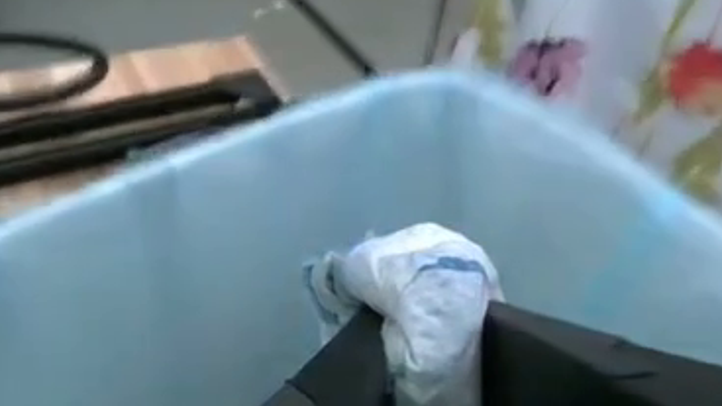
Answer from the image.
How much more must the gripper move forward for its fingers to be level with the light-blue bag at column 130, row 312 (m)? Digits only. Answer: 0.086
Let me know the depth of the white tissue wad at column 420, row 303. I need it in m. Digits only. Answer: 0.095
Move the end effector until it points at the white tissue wad at column 420, row 303 — how far in each direction, sideways and vertical (m)? Answer: left: 0.002, then up: 0.011
What direction, left or right, puts the gripper in line with the light-blue bag at column 130, row 312? Answer: left
